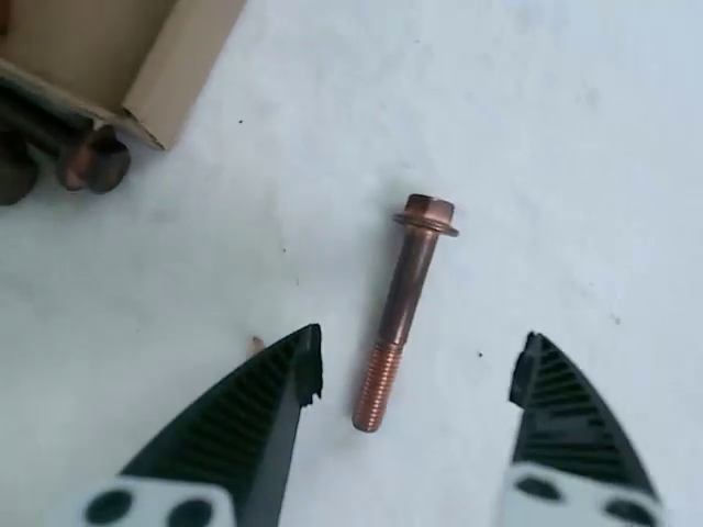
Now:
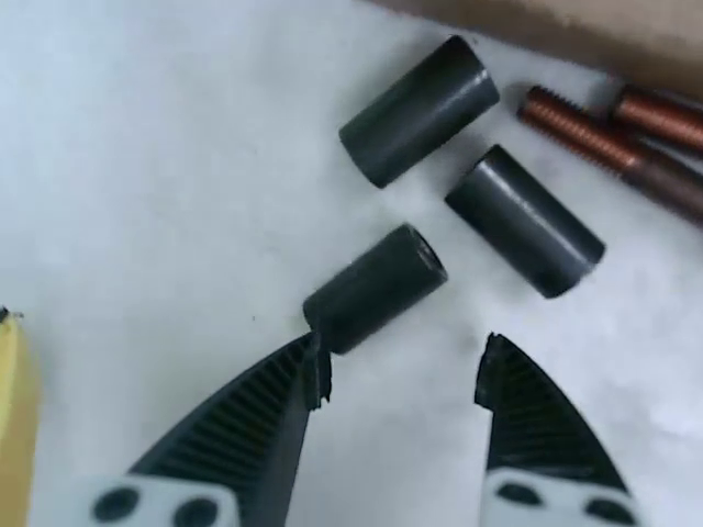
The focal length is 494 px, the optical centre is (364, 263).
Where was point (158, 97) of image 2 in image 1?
out of view
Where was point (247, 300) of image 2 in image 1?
out of view
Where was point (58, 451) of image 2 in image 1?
out of view
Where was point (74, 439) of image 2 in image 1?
out of view
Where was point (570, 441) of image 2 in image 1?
on the gripper
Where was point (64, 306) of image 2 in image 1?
out of view
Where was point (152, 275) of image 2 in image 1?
out of view
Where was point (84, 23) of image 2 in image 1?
out of view
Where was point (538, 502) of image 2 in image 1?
on the gripper
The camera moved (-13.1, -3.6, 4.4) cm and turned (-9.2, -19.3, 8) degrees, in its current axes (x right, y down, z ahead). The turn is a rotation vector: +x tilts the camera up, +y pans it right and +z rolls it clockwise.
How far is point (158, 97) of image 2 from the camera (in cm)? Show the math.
Match in image 1: out of view, so can't triangulate
Depth by eye ≈ 14.9 cm
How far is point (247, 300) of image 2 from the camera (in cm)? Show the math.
Match in image 1: out of view, so can't triangulate
Depth by eye ≈ 16.0 cm
